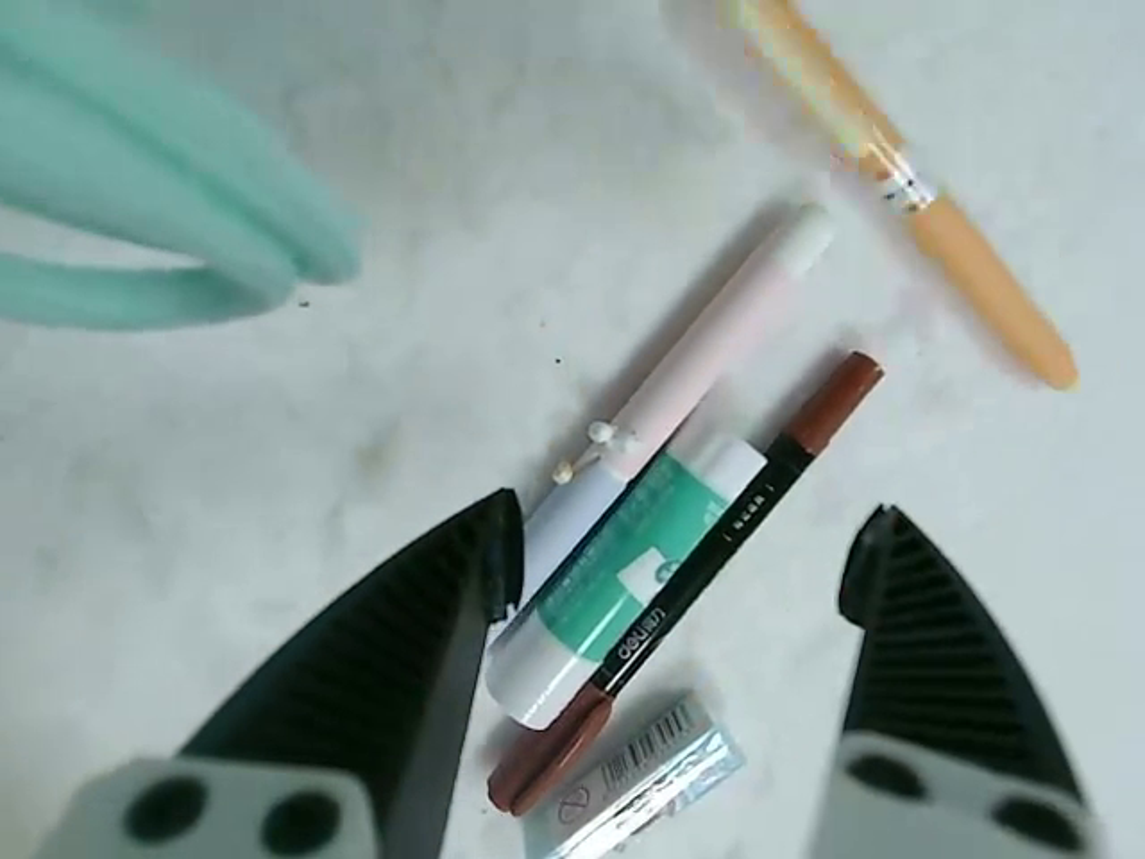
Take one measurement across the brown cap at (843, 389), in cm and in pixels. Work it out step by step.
Physical span ≈ 2.5 cm
Endpoints: (799, 444), (869, 358)
Span in pixels = sqrt((869 - 799)^2 + (444 - 358)^2) = 111 px
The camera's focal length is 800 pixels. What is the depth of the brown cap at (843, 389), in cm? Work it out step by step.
Depth = focal length * physical span / span in pixels = 800 * 2.5 / 111 = 18.0 cm
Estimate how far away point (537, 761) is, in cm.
20.1
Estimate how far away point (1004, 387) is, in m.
0.199
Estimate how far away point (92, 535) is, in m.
0.174
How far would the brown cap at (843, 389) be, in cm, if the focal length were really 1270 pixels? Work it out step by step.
Depth = focal length * physical span / span in pixels = 1270 * 2.5 / 111 = 28.6 cm
